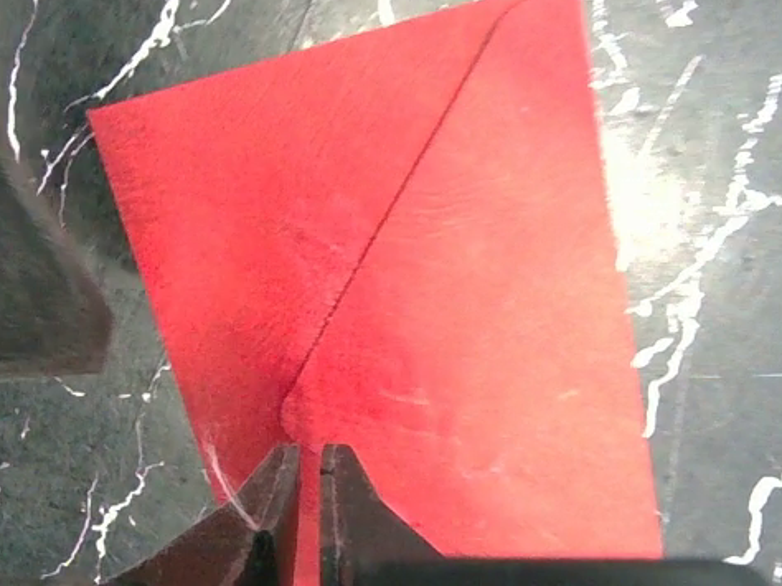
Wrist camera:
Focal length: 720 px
| lateral move to align with the envelope at pixel (360, 187) (mm) | 12 to the right |
| gripper advance needed to reach the envelope at pixel (360, 187) (mm) | 54 |
